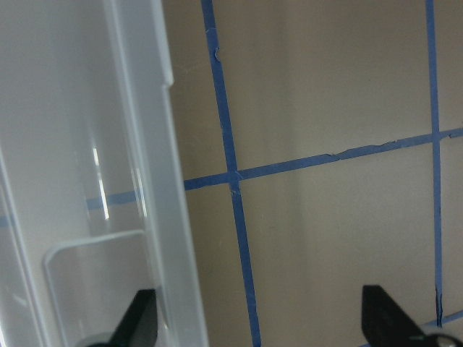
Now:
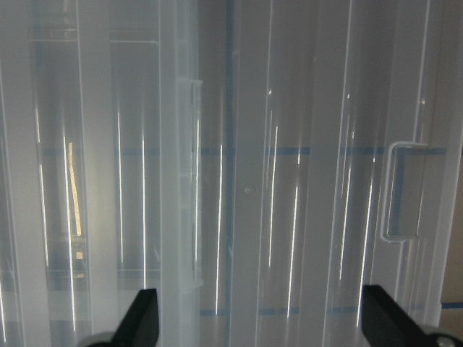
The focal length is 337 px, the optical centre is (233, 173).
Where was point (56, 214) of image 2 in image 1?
out of view
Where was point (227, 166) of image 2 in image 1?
out of view
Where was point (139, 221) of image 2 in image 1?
out of view
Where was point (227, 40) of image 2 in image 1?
out of view
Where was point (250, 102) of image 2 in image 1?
out of view
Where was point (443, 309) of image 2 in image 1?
out of view
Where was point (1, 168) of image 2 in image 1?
out of view
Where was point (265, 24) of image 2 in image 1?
out of view
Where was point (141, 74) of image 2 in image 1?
out of view
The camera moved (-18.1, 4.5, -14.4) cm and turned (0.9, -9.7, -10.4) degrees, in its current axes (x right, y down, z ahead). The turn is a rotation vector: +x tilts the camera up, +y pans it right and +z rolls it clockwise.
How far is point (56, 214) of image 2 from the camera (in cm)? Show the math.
Match in image 1: out of view, so can't triangulate
Estimated depth ≈ 45.1 cm
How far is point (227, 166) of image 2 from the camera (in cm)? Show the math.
Match in image 1: out of view, so can't triangulate
Estimated depth ≈ 46.0 cm
